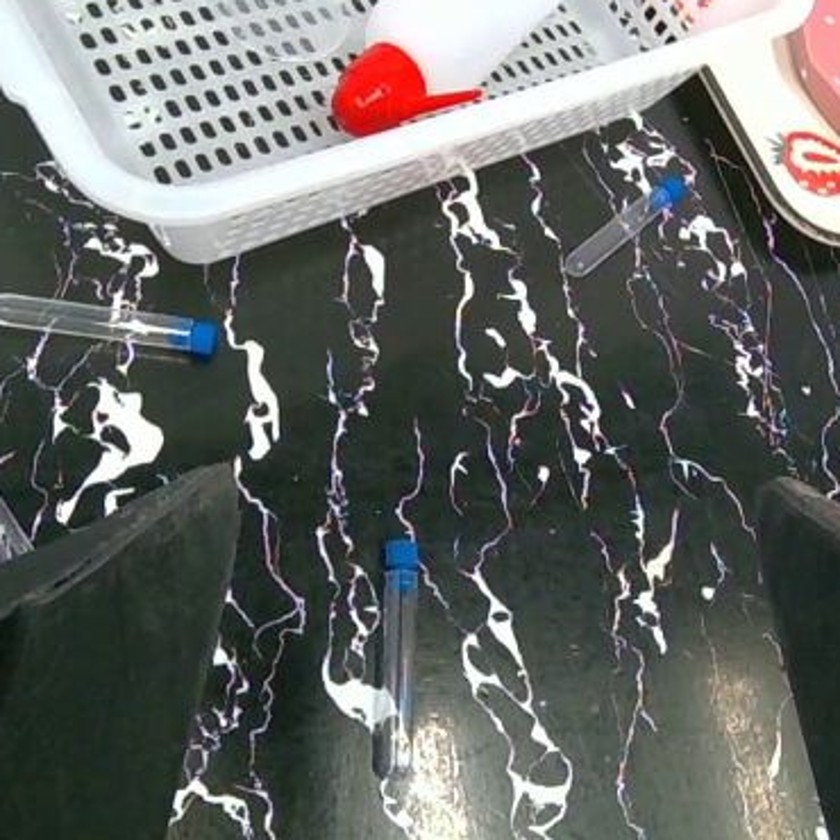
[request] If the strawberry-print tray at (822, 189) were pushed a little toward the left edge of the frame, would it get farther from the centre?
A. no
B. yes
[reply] A. no
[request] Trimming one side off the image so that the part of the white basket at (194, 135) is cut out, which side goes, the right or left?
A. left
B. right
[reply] A. left
